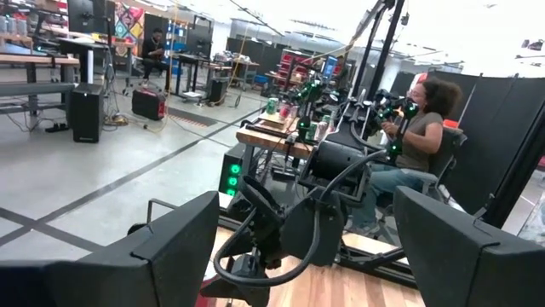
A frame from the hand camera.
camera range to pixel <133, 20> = 16.2 feet
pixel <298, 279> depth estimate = 2.2 feet
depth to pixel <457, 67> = 15.0 feet
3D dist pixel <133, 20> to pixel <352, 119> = 18.9 feet
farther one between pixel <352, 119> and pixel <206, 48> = pixel <206, 48>
